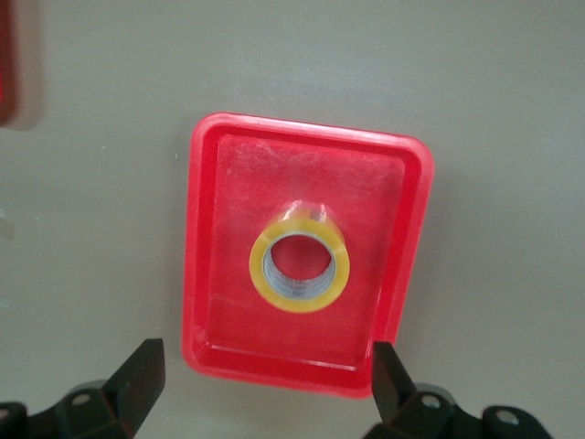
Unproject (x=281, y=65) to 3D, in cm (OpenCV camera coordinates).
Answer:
(-1.4, -17.2, 38.9)

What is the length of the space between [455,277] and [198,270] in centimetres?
31.8

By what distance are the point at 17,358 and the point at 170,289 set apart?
0.27 meters

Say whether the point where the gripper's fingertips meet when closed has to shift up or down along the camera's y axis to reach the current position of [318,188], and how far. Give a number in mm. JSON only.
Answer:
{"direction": "up", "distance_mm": 98}

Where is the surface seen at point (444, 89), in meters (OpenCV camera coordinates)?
(0.164, -0.144, 0.384)

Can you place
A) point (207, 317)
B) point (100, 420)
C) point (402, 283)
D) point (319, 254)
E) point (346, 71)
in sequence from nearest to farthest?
point (100, 420), point (346, 71), point (402, 283), point (319, 254), point (207, 317)

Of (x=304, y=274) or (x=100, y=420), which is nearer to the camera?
(x=100, y=420)

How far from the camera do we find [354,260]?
0.44 meters

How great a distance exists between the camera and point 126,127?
16.51 inches

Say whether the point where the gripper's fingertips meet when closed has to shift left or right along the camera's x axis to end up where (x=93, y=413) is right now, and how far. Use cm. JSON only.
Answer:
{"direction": "left", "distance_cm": 4.7}

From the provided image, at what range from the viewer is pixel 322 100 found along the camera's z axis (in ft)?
1.30

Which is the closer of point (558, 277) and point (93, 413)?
point (93, 413)

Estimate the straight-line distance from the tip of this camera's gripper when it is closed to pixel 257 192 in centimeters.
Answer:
28.2

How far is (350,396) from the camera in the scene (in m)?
0.46

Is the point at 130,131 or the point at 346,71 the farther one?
the point at 130,131

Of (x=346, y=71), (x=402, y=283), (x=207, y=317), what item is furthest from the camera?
(x=207, y=317)

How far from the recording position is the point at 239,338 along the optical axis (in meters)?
0.48

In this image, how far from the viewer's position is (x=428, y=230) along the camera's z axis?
425mm

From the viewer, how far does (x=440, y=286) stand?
1.451 feet

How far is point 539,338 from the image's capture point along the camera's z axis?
451mm

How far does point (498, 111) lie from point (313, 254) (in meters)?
0.27

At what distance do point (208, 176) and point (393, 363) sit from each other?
0.33m

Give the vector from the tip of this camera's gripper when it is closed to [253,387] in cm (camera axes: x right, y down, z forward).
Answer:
(-4.8, 17.6, 33.6)

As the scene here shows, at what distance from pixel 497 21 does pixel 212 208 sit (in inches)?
14.64

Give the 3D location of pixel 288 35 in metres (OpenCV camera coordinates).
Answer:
(-0.007, -0.201, 0.381)

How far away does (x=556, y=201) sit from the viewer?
406 millimetres

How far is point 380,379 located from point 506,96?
373mm
